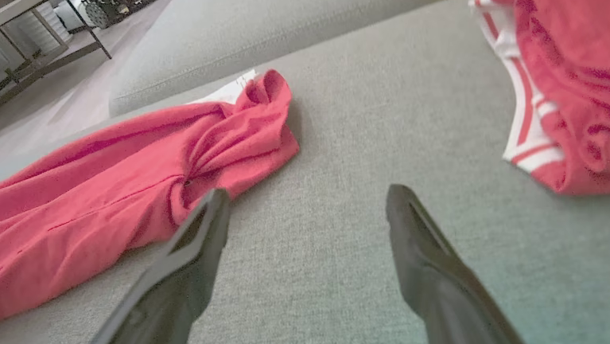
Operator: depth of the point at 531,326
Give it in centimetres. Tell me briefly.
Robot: Looks like 13.0 centimeters.
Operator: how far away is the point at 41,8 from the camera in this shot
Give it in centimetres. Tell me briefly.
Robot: It's roughly 289.0 centimeters from the lens.
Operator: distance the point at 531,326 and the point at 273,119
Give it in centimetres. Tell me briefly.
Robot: Roughly 16.5 centimeters.
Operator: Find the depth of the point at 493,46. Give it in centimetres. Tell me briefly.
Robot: Approximately 23.8 centimeters.
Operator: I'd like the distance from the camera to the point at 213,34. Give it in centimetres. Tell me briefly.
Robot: Roughly 59.5 centimeters.
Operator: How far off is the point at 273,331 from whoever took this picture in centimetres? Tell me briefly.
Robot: Estimated at 16.2 centimeters.
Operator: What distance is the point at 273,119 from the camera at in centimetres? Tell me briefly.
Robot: Looks like 23.7 centimeters.
